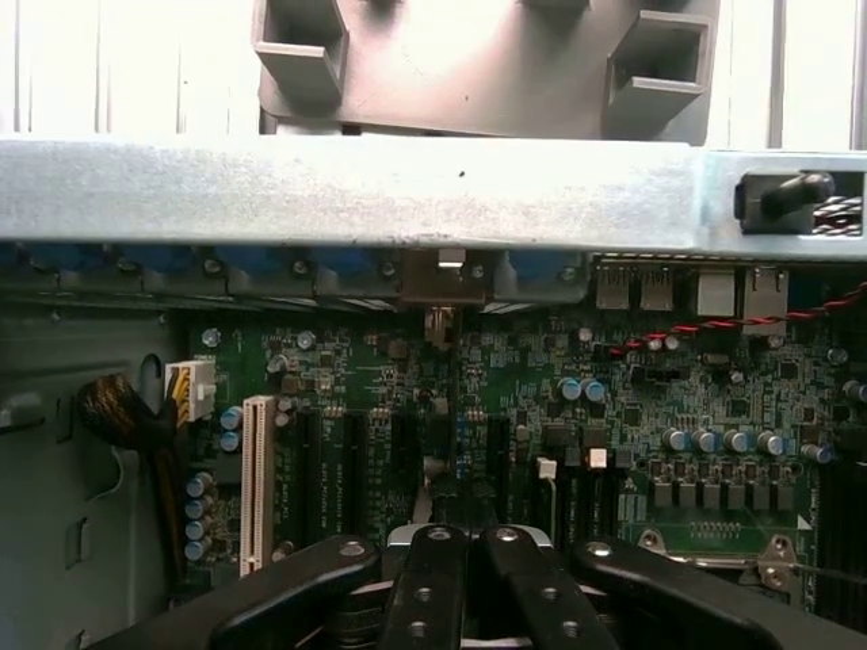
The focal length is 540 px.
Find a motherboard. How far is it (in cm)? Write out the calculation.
Pixel: (600, 416)
Endpoints: (208, 419), (828, 441)
Apparent size = sqrt((828 - 208)**2 + (441 - 419)**2) = 620 px
Actual size ~ 26.8 cm
Distance from the camera = focal length * actual size / apparent size = 540 * 26.8 / 620 = 23.3 cm
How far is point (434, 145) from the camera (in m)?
0.080
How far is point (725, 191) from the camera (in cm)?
8.0
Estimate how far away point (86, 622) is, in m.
0.181
